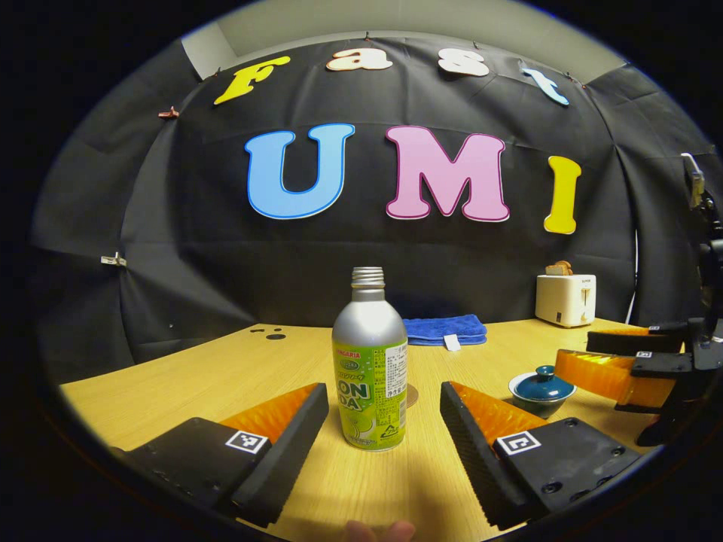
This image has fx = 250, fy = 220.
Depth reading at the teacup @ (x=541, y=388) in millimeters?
Approximately 162 millimeters.
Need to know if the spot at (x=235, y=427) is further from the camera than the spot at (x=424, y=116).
No.
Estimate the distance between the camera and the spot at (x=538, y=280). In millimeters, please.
Approximately 622 millimeters.
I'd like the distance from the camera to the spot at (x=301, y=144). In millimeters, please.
Approximately 543 millimeters.
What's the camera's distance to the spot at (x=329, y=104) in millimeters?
Approximately 523 millimeters.
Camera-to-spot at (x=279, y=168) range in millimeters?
Approximately 548 millimeters.
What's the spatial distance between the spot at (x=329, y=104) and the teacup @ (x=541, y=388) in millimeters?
Approximately 809 millimeters.
